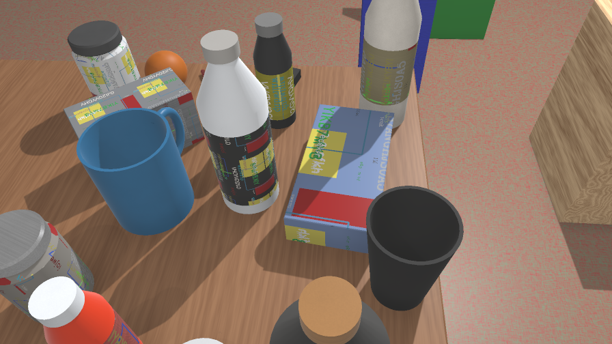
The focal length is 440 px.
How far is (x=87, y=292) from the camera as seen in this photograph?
0.313 m

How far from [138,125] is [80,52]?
0.509ft

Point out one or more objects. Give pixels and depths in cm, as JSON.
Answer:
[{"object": "mug", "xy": [147, 183], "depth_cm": 40.7}, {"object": "jar", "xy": [35, 257], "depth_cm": 34.1}, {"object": "bottle", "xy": [77, 315], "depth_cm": 29.2}]

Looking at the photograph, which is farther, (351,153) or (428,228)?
(351,153)

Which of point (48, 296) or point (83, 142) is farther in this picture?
point (83, 142)

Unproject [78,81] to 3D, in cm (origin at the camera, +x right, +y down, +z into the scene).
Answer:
(-33.4, -13.3, 64.4)

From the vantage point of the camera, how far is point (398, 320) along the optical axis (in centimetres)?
39.0

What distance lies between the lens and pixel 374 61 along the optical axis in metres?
0.484

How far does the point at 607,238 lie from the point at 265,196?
1.424m

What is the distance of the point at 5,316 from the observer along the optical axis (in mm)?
407

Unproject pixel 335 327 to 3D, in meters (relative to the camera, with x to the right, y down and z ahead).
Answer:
(0.013, 0.071, 0.200)

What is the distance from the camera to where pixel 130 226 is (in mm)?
451

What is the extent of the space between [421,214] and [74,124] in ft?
1.205

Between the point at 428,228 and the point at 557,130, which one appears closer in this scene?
the point at 428,228

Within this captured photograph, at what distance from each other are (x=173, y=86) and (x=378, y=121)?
23.9 cm

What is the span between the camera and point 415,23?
0.452 metres

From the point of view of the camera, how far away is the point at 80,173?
522 millimetres

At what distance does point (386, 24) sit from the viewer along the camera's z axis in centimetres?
44.7
